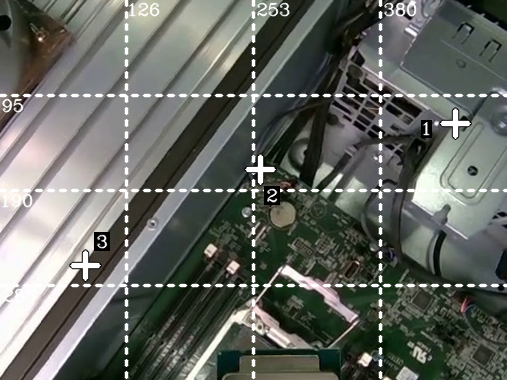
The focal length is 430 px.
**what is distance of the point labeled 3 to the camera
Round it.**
7 inches

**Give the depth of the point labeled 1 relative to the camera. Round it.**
10 inches

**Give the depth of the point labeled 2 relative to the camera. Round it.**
13 inches

